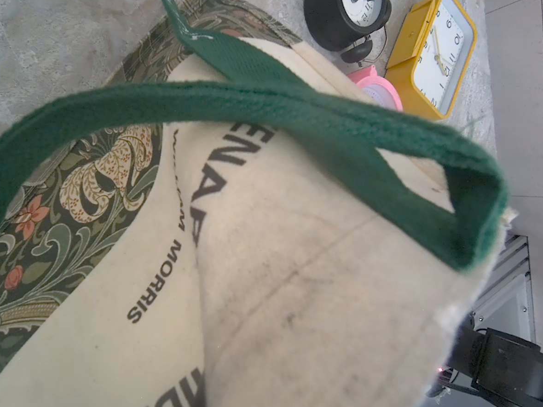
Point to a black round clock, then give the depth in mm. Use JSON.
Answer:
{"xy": [343, 2], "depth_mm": 369}

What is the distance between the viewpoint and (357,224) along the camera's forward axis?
7.7cm

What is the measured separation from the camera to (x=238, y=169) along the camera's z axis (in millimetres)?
88

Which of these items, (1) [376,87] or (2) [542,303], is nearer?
(1) [376,87]

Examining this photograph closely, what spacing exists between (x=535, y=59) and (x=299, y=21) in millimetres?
521

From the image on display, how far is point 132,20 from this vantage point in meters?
0.27

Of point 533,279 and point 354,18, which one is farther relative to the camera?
point 533,279

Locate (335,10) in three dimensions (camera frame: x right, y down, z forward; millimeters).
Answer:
(72, -209, 360)

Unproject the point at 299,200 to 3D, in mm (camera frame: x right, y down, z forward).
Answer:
(7, -1, 82)

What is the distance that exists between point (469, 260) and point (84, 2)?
31.9 centimetres

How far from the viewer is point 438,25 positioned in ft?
1.63

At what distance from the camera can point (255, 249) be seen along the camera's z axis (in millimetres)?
78

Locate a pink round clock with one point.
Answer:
[380, 93]

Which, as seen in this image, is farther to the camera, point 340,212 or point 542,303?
point 542,303

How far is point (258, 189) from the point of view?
0.09m

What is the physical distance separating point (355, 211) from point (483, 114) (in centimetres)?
72.7

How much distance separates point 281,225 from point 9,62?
0.28 m

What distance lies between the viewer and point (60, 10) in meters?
0.23

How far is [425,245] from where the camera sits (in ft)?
0.24
